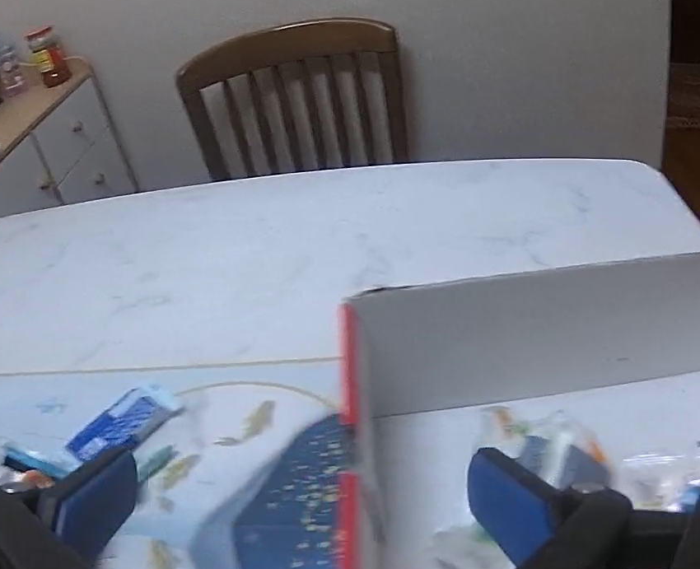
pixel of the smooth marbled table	(235, 262)
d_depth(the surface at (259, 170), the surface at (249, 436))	35.5 inches
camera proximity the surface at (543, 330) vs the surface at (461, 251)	the surface at (543, 330)
